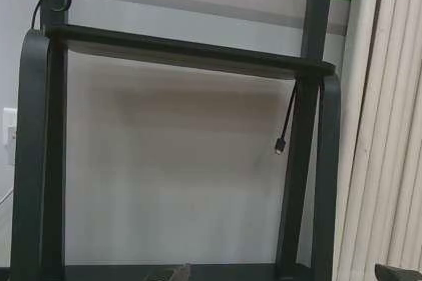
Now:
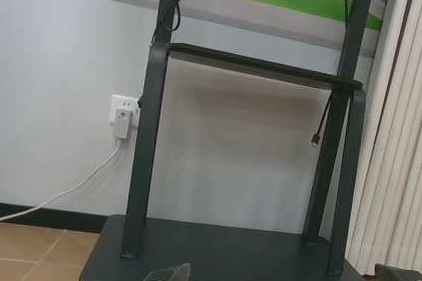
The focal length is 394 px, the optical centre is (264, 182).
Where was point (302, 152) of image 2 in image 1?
[265, 163]
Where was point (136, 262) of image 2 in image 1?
out of view
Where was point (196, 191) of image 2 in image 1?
[132, 225]
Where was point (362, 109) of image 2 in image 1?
[337, 100]
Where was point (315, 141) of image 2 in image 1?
[279, 148]
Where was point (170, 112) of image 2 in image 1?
[85, 125]
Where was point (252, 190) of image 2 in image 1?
[205, 216]
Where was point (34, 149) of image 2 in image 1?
out of view
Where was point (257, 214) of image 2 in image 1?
[215, 246]
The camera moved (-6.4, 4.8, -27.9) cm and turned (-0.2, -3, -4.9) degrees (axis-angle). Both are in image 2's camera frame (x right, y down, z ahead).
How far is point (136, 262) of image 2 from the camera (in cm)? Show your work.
Same point in image 1: out of view, so can't triangulate
Depth ≈ 91.0 cm
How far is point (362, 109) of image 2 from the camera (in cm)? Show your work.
Same point in image 1: (337, 100)
Lens distortion: small
Without the rotation = (337, 100) rotated by (0.2, 3, 4.9) degrees = (366, 105)
Parallax in x = 366 − 362 = 4 px, too small to triangulate
Depth ≈ 103.9 cm
